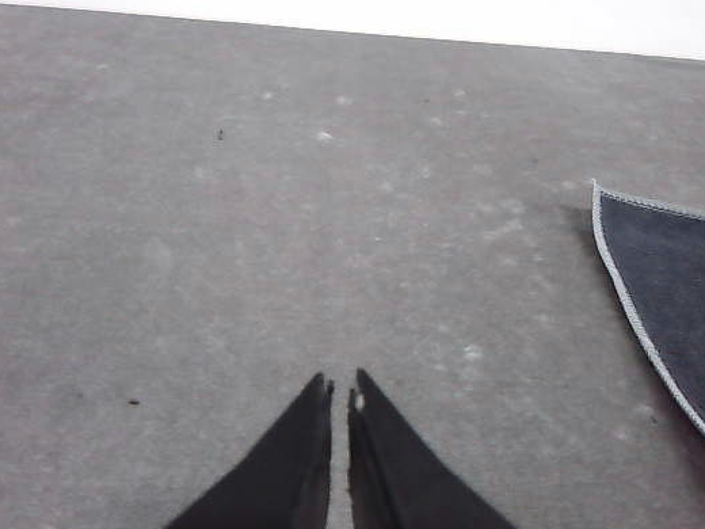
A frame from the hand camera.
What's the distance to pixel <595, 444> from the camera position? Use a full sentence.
The range from the camera to pixel <595, 444> is 26.1cm.

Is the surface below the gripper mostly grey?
Yes, it's mostly grey.

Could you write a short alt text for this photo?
A dark gripper over a mottled grey surface, with a dark, light-edged piece of fabric partly in view at the right.

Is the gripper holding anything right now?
No, the gripper doesn't appear to be holding anything.

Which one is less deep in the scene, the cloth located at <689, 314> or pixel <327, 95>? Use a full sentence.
The cloth located at <689, 314> and pixel <327, 95> differ in depth, and the closer of them is the cloth located at <689, 314>.

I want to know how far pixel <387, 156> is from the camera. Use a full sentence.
The distance from the camera to pixel <387, 156> is 45.4cm.

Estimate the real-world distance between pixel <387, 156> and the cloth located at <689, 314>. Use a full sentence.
The distance separating pixel <387, 156> and the cloth located at <689, 314> is roughly 22.1cm.

